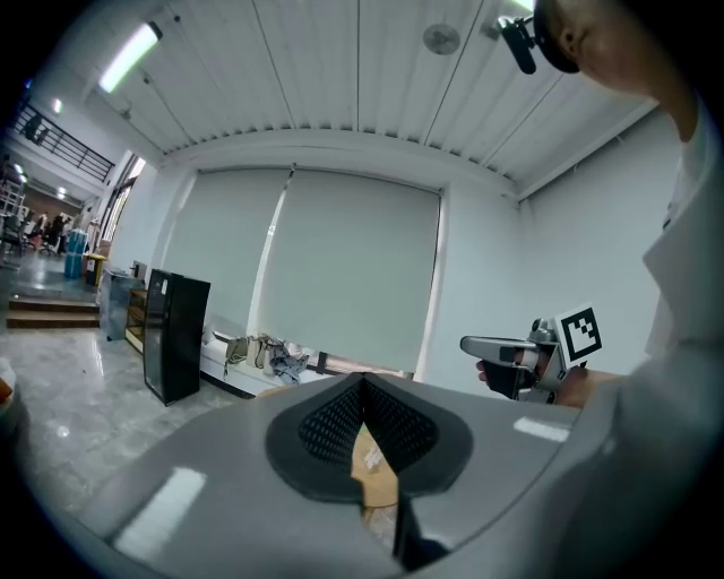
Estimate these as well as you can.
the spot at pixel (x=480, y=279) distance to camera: 143 cm
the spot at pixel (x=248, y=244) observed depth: 167 cm
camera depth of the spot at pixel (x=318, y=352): 170 cm
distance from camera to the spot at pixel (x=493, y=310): 140 cm
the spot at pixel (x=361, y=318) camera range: 160 cm
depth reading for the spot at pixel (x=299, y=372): 148 cm
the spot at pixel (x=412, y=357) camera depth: 155 cm
